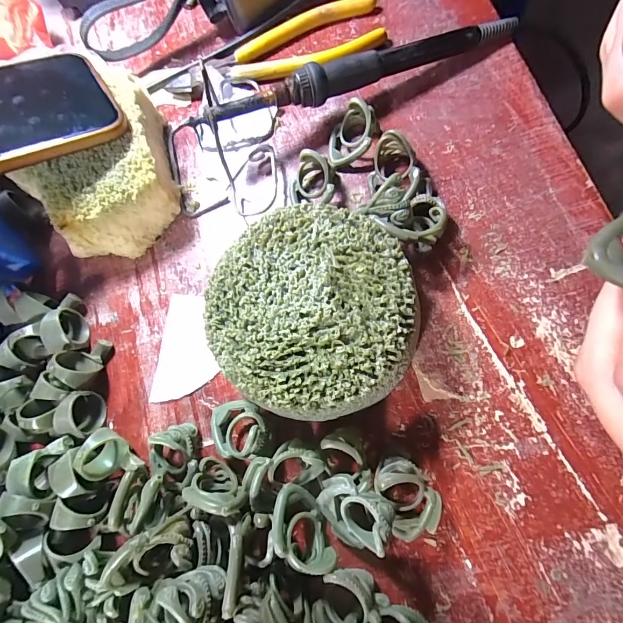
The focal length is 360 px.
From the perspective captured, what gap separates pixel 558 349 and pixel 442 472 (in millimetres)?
85

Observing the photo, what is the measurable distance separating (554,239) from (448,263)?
57 millimetres

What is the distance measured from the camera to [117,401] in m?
0.22

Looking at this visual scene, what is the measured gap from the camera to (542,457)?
170 millimetres

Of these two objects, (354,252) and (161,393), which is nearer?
(354,252)

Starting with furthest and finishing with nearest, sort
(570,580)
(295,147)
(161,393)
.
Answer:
(295,147) > (161,393) > (570,580)

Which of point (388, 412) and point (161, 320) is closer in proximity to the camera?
point (388, 412)

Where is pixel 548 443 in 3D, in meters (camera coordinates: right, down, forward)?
(0.114, 0.063, 0.171)

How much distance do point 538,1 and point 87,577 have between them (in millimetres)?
1633

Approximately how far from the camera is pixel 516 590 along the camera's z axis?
0.523ft

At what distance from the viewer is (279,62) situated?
0.24 meters

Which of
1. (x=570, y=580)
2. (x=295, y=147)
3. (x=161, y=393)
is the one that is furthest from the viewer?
(x=295, y=147)

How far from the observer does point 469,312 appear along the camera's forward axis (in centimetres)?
19.3

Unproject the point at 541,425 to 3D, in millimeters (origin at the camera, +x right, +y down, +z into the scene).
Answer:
(112, 55, 173)

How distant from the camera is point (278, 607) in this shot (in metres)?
0.15

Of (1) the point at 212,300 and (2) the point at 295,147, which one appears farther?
(2) the point at 295,147

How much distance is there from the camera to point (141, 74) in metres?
0.28

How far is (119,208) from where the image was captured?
20.9 cm

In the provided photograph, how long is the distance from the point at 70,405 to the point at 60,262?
10.9cm

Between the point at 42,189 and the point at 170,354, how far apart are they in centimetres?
12.5

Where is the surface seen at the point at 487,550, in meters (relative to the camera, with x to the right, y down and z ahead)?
(0.082, 0.111, 0.165)

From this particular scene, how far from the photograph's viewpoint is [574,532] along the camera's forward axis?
0.16 metres

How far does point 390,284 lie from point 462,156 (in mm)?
113
